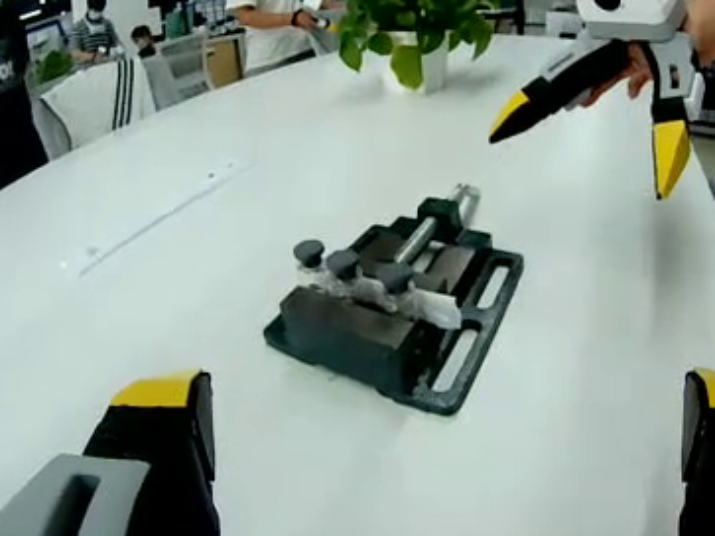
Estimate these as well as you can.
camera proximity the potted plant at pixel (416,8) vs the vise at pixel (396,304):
vise
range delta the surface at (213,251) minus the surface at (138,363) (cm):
11.4
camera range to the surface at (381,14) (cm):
68.1
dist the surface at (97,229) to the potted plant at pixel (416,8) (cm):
65.6
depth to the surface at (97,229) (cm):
46.7
